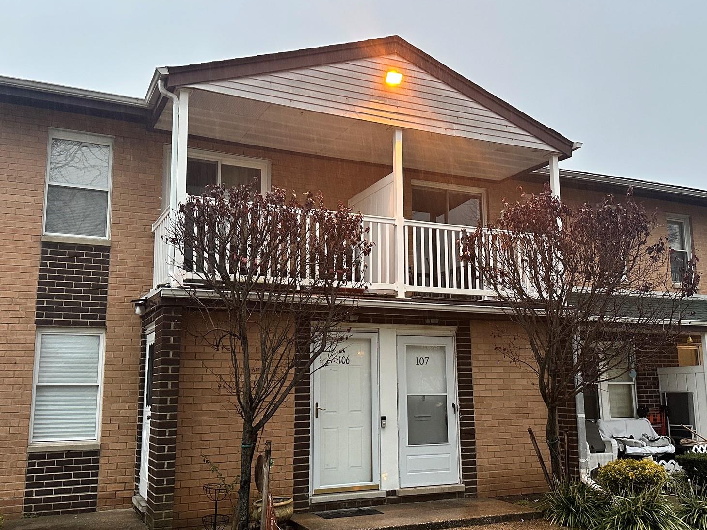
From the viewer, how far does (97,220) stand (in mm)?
9671

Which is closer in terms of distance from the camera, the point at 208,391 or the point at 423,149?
the point at 208,391

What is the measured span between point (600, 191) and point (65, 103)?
33.6 feet

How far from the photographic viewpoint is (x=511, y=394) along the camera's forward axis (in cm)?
1043

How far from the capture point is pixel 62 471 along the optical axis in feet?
28.8

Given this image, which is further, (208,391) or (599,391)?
(599,391)

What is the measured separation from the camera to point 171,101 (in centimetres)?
896

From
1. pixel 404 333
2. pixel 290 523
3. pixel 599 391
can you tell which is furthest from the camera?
pixel 599 391

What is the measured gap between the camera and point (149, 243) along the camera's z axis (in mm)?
9811

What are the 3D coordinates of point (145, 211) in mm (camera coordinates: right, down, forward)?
(-3023, -782, 9852)

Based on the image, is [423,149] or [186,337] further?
[423,149]

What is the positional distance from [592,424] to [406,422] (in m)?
4.38

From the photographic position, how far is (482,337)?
10.4 meters

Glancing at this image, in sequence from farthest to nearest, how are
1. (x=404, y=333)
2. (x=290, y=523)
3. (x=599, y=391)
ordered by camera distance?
(x=599, y=391) > (x=404, y=333) > (x=290, y=523)

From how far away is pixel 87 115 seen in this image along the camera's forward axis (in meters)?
9.75

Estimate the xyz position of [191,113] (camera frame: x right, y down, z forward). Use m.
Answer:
(-2.26, -2.12, 9.43)

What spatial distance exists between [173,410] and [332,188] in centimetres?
472

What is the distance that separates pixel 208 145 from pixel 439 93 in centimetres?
367

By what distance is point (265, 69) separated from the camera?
897 cm

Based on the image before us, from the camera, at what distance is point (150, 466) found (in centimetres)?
815

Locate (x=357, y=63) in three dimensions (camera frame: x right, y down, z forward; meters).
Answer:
(0.07, -2.94, 9.74)

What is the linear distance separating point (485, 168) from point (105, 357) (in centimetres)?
706

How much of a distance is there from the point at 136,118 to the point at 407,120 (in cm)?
396
